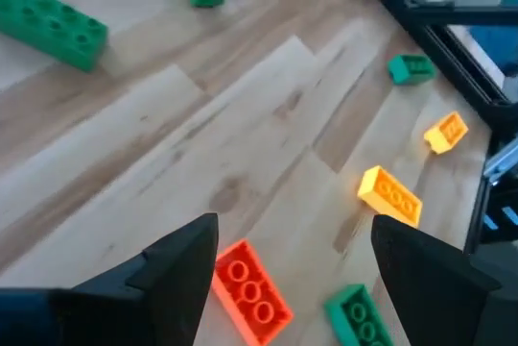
Which way across the photo must the orange block near (246, 289) be dragged so that it reaches the green block near (41, 22)? Answer right or left. Left
To bring the green brick near (410, 67) to the orange block near (246, 289), should the robot move it toward the left or the right side of the image? Left
Is the green brick near (410, 67) closer to the camera or farther from it than the green block near (41, 22)? Farther
With this view, which vertical direction should the gripper go to avoid bumping into the green block near (41, 22)? Down
